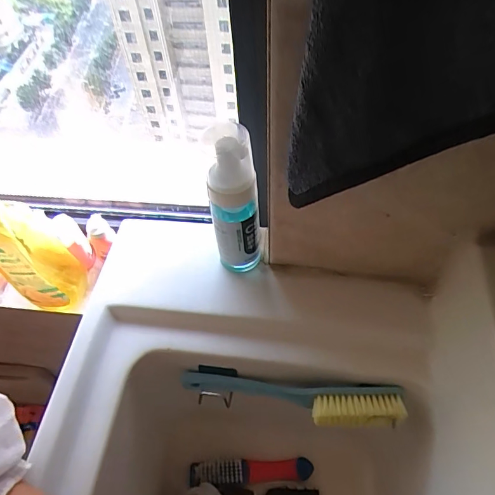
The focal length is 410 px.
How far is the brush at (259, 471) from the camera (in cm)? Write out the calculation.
Opposite edges: (189, 474), (314, 470)
Physical span parallel to the image plane ≈ 15.8 cm
Span in the image = √((314 − 189)² + (474 − 470)²) = 125 px
Distance from the camera = focal length × physical span / span in the image = 410 × 15.8 / 125 = 51.8 cm
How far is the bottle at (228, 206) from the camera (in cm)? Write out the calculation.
Opposite edges: (225, 123), (240, 272)
Physical span parallel to the image plane ≈ 14.9 cm
Span in the image = √((240 − 225)² + (272 − 123)²) = 150 px
Distance from the camera = focal length × physical span / span in the image = 410 × 14.9 / 150 = 40.7 cm
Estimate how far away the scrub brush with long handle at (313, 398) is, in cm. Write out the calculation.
Opposite edges: (184, 387), (405, 405)
Physical span parallel to the image plane ≈ 23.0 cm
Span in the image = √((405 − 184)² + (405 − 387)²) = 222 px
Distance from the camera = focal length × physical span / span in the image = 410 × 23.0 / 222 = 42.5 cm
